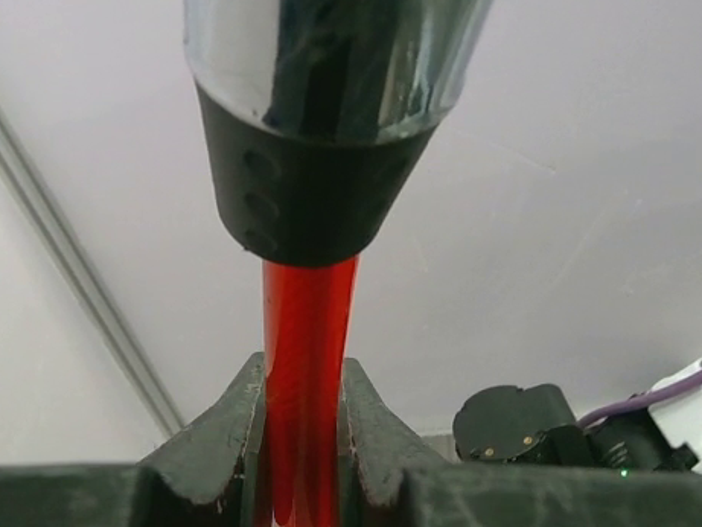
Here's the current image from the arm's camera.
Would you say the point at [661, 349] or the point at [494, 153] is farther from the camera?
The point at [661, 349].
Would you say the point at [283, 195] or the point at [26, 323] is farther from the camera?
The point at [26, 323].
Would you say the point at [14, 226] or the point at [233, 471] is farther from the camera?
The point at [14, 226].
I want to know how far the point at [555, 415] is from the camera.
34.0 centimetres.
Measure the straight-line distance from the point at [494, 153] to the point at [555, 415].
36.0 centimetres.
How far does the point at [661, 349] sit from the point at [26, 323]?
76.8 centimetres.
